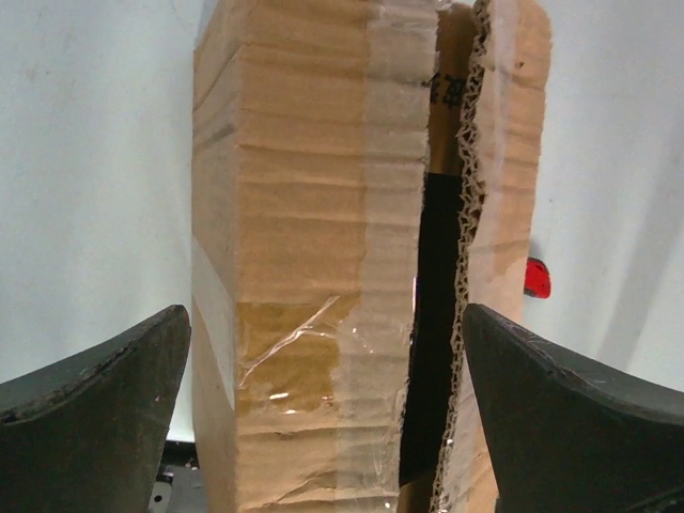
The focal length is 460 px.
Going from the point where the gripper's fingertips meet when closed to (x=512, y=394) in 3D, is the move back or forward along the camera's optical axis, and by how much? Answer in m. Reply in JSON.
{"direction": "back", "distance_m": 0.040}

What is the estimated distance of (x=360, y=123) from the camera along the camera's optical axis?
0.158 m

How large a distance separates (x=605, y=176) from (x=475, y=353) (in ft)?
1.645

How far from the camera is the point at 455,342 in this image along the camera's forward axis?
0.177 m

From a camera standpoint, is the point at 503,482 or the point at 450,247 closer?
the point at 503,482

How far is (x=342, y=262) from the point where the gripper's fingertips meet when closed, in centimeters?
2.3

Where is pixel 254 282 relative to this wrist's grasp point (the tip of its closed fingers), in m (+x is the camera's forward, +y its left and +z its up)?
(0.010, 0.025, 0.009)

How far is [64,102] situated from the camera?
299 millimetres

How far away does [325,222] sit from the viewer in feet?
0.529

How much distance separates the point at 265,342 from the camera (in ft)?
0.539

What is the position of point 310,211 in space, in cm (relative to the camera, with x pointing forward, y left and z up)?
(15.9, 1.1, 1.6)

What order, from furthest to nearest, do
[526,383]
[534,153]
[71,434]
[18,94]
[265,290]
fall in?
1. [18,94]
2. [534,153]
3. [265,290]
4. [526,383]
5. [71,434]

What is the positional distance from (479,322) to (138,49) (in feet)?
0.988

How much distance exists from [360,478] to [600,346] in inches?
20.58

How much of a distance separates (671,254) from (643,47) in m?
0.276

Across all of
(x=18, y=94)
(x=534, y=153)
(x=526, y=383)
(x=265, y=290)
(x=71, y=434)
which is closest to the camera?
(x=71, y=434)

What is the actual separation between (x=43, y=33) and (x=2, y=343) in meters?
0.207

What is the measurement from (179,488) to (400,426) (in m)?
0.279

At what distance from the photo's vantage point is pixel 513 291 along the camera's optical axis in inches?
8.10

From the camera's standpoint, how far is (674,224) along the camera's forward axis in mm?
619

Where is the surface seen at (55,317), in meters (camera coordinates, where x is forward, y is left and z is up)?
(0.319, 0.203, -0.043)

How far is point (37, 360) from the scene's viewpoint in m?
0.318

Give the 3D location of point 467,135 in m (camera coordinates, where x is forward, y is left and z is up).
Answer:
(0.169, -0.046, 0.044)

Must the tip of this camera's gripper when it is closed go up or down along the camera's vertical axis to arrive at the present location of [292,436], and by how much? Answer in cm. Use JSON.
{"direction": "down", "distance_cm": 5.1}

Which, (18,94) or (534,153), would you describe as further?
(18,94)

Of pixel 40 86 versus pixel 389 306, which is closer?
pixel 389 306

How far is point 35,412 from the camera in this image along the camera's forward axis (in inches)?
2.75
